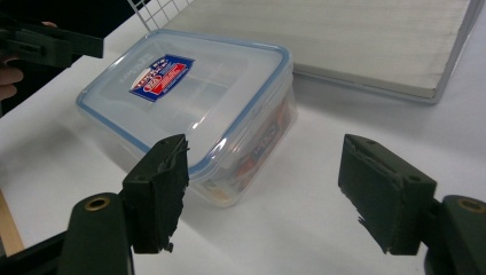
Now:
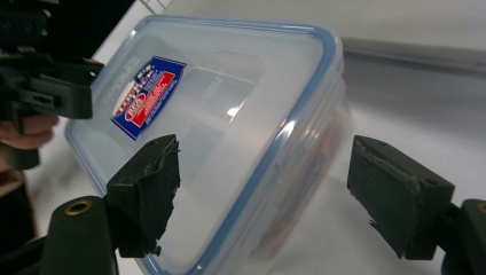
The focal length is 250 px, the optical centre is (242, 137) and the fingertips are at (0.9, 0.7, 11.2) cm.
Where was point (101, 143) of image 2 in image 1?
[118, 107]
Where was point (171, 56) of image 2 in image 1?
[181, 55]
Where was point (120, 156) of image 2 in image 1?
[139, 113]
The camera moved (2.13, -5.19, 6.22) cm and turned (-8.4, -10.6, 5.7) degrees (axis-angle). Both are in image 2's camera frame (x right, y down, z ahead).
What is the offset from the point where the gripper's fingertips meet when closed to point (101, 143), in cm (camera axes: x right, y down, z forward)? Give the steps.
Match in image 1: (118, 107)
Lens distortion: small
With the camera's turn undone = (118, 107) rotated by (8.4, 10.6, -5.7) degrees = (165, 82)
Disparity in x = 165 - 101 = 64 px
Pixels from centre = 165 - 242 = -77 px
Depth = (focal length × move right - pixels from centre × move ahead) / disparity = (250 × 2.13 - (-77) × 6.22) / 64 = (532.5 - (-478.94)) / 64 = 1011.44 / 64 = 15.8 cm
Right of the camera = (x - centre x) × depth / focal length = (101 - 242) × 15.8 / 250 = -8.9 cm
Down from the camera = (y - centre y) × depth / focal length = (143 - 137) × 15.8 / 250 = 0.4 cm
Offset = (right, down, depth) - fingertips = (-8.9, 0.4, 15.8) - (0.9, 0.7, 11.2) = (-9.8, -0.3, 4.6) cm
Between the fingers? no
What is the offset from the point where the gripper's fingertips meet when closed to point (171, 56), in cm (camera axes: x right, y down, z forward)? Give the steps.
Match in image 1: (181, 55)
Lens distortion: small
With the camera's turn undone = (181, 55) rotated by (8.4, 10.6, -5.7) degrees = (216, 20)
Disparity in x = 216 - 171 = 45 px
Pixels from centre = 216 - 242 = -26 px
Depth = (focal length × move right - pixels from centre × move ahead) / disparity = (250 × 2.13 - (-26) × 6.22) / 45 = (532.5 - (-161.72)) / 45 = 694.22 / 45 = 15.4 cm
Right of the camera = (x - centre x) × depth / focal length = (171 - 242) × 15.4 / 250 = -4.4 cm
Down from the camera = (y - centre y) × depth / focal length = (56 - 137) × 15.4 / 250 = -5.0 cm
Offset = (right, down, depth) - fingertips = (-4.4, -5.0, 15.4) - (0.9, 0.7, 11.2) = (-5.3, -5.7, 4.2) cm
Between the fingers? no
